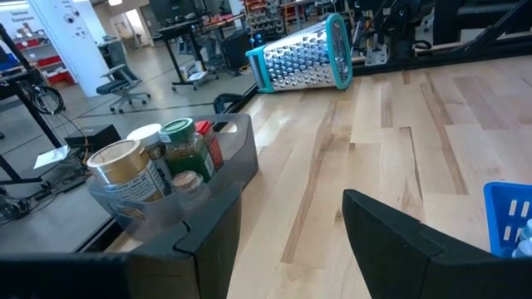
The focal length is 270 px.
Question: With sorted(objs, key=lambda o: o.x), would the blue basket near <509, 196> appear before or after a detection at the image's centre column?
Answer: after

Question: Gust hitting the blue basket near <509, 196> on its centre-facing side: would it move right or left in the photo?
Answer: right

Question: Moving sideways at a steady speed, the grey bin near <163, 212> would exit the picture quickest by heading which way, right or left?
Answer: left

